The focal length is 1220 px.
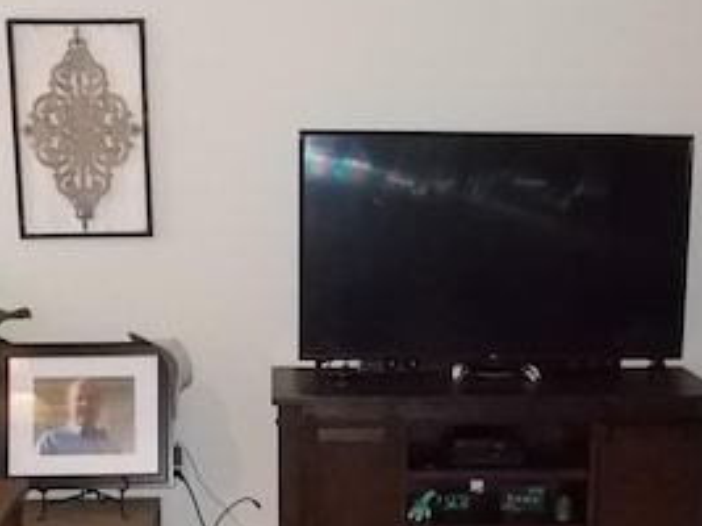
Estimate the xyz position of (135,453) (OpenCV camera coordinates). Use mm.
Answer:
(-673, 596, 3769)

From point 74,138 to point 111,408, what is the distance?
0.86m

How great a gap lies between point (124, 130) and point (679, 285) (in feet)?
6.00

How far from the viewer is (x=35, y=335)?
3988 mm

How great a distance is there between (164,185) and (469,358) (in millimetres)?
1122

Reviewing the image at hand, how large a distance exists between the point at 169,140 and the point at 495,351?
1.23 meters

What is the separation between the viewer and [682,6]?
401cm

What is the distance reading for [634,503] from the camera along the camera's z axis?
3698mm

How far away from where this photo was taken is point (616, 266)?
3868 mm

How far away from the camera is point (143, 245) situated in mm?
3971

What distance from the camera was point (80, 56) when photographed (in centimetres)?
387

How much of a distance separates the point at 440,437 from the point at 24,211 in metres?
1.50

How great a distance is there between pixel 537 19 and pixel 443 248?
81 centimetres

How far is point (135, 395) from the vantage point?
12.5ft

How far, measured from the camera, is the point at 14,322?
3957 millimetres

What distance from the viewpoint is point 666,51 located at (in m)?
4.02

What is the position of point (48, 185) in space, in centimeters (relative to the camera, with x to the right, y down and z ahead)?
(-96, -24, 392)

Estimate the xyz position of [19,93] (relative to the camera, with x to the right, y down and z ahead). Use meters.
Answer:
(-1.03, -0.52, 3.87)
